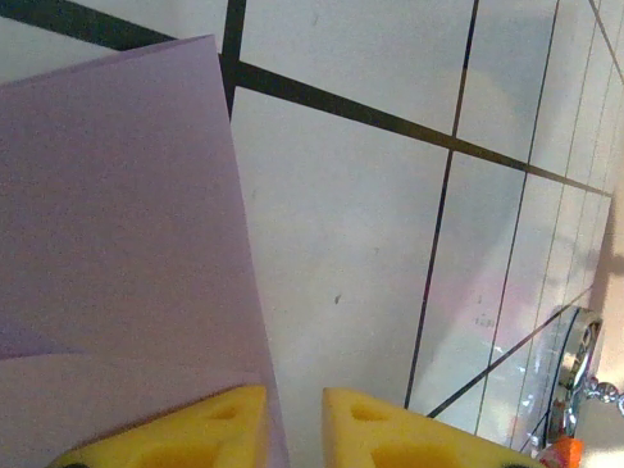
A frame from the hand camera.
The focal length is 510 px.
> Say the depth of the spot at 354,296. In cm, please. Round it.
Approx. 13 centimetres.
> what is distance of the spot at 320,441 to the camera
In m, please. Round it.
Approx. 0.13 metres.
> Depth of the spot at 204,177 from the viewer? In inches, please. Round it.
Approx. 3 inches.
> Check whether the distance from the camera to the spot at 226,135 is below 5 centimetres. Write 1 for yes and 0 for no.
0
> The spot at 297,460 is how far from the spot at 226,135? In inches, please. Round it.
Approx. 3 inches.
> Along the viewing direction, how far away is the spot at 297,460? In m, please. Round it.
Approx. 0.12 metres.
